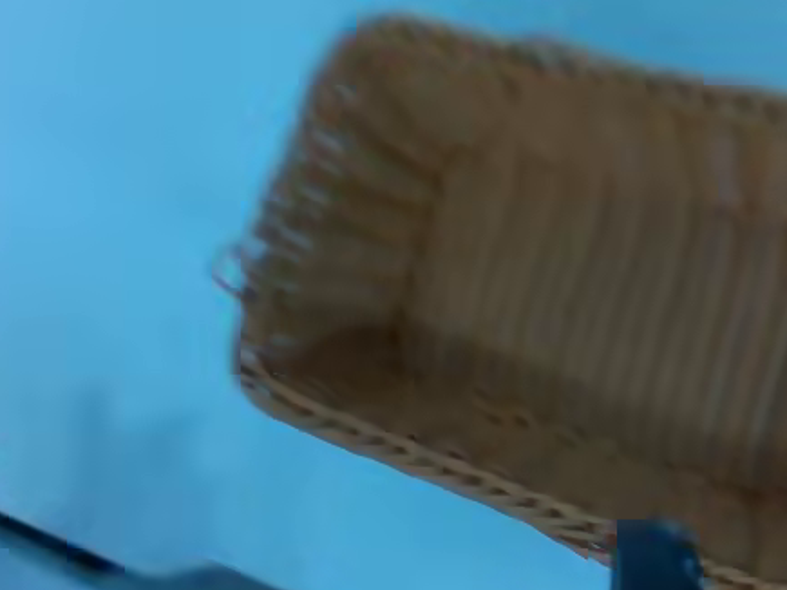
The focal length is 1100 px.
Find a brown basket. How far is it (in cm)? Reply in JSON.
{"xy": [619, 326], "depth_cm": 58.6}
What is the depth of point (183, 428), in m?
0.702
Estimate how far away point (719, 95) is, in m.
0.458
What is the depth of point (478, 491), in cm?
46.7
